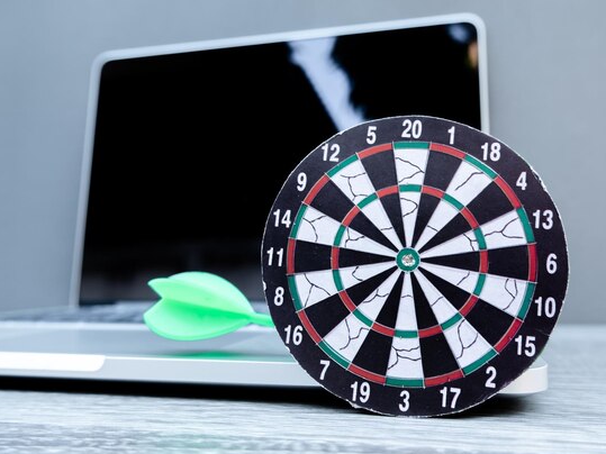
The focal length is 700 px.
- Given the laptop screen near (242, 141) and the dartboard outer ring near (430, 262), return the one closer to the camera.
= dartboard outer ring
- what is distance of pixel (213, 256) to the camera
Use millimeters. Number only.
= 480
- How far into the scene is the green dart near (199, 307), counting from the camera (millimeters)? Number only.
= 288
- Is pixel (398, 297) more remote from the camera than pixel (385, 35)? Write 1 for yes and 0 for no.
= 0
